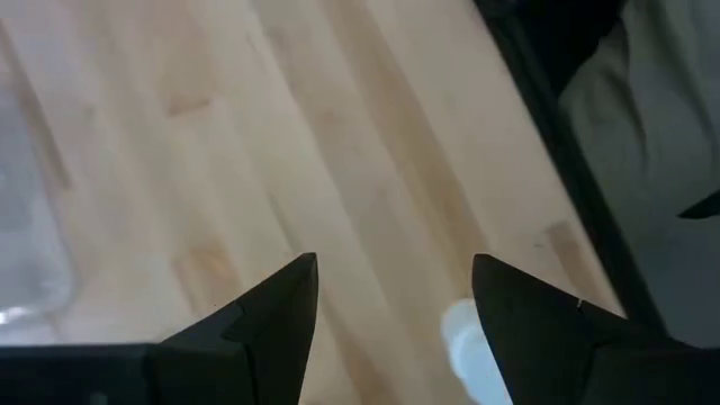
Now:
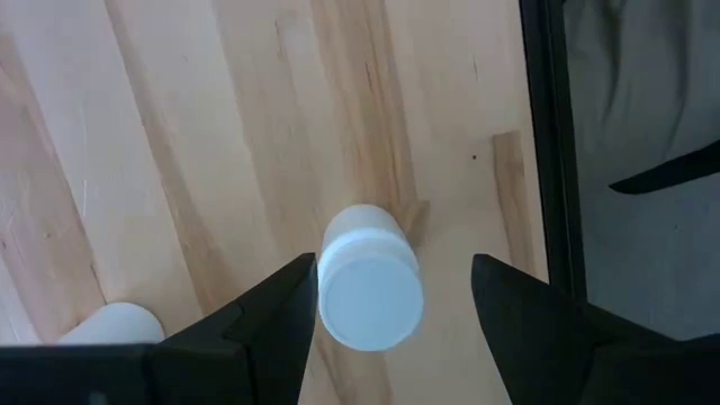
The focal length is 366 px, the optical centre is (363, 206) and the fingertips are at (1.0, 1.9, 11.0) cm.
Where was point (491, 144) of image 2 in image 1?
[546, 234]
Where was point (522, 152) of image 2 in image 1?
[573, 234]
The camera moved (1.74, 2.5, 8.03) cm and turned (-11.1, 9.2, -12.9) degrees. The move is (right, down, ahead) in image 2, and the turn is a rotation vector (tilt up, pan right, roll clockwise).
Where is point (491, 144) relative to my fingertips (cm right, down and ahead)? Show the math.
Same point in image 1: (546, 234)
Lens distortion: small
Corrected for the turn = (546, 234) rotated by (11.1, -9.2, 12.9) degrees = (475, 195)
Parallax in y = 195 - 144 = 51 px
Pixels from centre = 195 - 206 = -11 px
Depth = (focal length * move down - pixels from centre * move ahead) / parallax = (366 * 2.5 - (-11) * 8.03) / 51 = (915 - (-88.33)) / 51 = 1003.33 / 51 = 19.7 cm
Right of the camera = (x - centre x) * depth / focal length = (491 - 363) * 19.7 / 366 = 6.9 cm
Down from the camera = (y - centre y) * depth / focal length = (144 - 206) * 19.7 / 366 = -3.3 cm
From the fingertips = (right, down, depth) - fingertips = (6.9, -3.3, 19.7) - (1.0, 1.9, 11.0) = (5.9, -5.2, 8.7) cm
Would closing now pinch that exact spot? no
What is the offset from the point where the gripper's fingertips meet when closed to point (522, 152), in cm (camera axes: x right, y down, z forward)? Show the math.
Same point in image 1: (573, 234)
Lens distortion: small
Corrected for the turn = (573, 234) rotated by (11.1, -9.2, 12.9) degrees = (497, 200)
Parallax in y = 200 - 152 = 48 px
Pixels from centre = 200 - 206 = -6 px
Depth = (focal length * move down - pixels from centre * move ahead) / parallax = (366 * 2.5 - (-6) * 8.03) / 48 = (915 - (-48.18)) / 48 = 963.18 / 48 = 20.1 cm
Right of the camera = (x - centre x) * depth / focal length = (522 - 363) * 20.1 / 366 = 8.7 cm
Down from the camera = (y - centre y) * depth / focal length = (152 - 206) * 20.1 / 366 = -3.0 cm
From the fingertips = (right, down, depth) - fingertips = (8.7, -3.0, 20.1) - (1.0, 1.9, 11.0) = (7.7, -4.9, 9.1) cm
Would closing now pinch that exact spot? no
